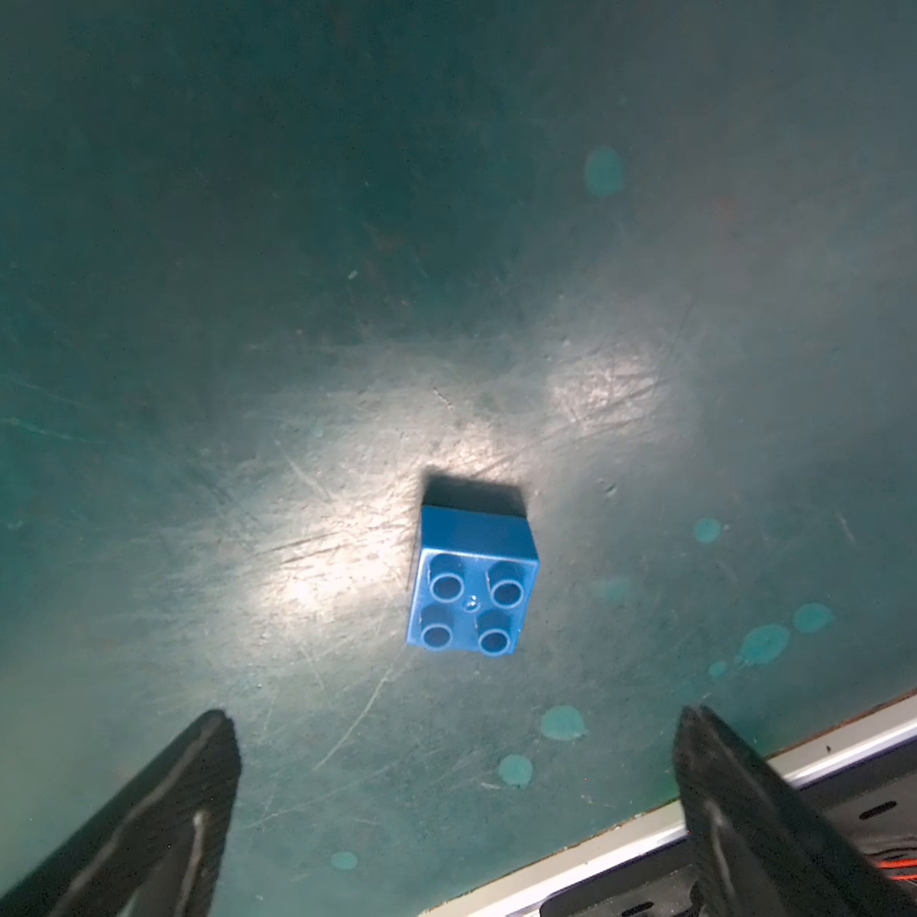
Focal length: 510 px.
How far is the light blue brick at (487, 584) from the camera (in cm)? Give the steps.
Actual span ≈ 3.1 cm
Edge pixels: (416, 576), (531, 590)
Apparent span = sqrt((531 - 416)^2 + (590 - 576)^2) = 116 px
Distance = focal length * actual span / apparent span = 510 * 3.1 / 116 = 13.6 cm
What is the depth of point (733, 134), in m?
0.12
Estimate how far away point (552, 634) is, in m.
0.18
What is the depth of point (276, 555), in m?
0.16
